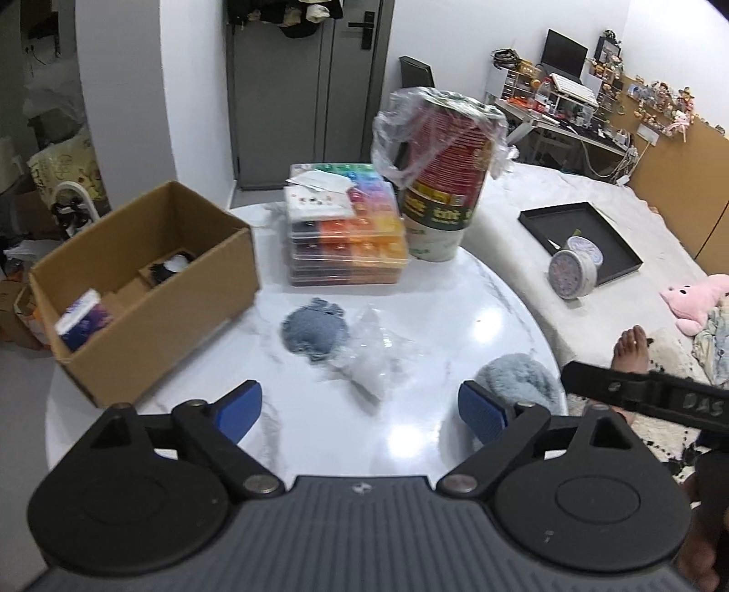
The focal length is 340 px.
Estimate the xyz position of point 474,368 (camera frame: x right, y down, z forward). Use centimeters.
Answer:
(11.6, 6.5, 33.0)

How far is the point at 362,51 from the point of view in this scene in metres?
1.343

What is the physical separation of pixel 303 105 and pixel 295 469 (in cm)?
175.1

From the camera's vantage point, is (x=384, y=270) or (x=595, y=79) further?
(x=595, y=79)

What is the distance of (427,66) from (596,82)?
1.305 metres

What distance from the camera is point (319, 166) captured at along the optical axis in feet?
1.549

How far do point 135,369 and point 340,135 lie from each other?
5.784 ft

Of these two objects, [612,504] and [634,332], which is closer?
[612,504]

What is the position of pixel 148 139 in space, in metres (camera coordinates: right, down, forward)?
(-0.559, -0.437, 0.686)

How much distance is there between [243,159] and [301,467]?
184.1cm

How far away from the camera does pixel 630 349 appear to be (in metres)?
0.535

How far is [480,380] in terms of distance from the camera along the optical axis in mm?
254

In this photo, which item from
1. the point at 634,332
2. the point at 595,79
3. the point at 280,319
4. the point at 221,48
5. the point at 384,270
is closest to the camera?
the point at 280,319

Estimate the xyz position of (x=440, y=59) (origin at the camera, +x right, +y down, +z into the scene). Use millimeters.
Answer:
(418, -1291, 1410)

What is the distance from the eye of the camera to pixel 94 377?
196 mm

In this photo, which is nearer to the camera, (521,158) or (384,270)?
(384,270)

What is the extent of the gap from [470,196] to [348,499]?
14.76 inches

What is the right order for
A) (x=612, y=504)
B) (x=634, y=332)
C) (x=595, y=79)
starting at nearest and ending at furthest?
1. (x=612, y=504)
2. (x=634, y=332)
3. (x=595, y=79)

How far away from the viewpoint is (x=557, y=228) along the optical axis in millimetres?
1013

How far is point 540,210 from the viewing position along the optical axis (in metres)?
1.051

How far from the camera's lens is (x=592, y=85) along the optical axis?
1.442m

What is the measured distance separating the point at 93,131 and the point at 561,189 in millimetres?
1760

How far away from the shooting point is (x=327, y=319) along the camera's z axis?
1.084ft
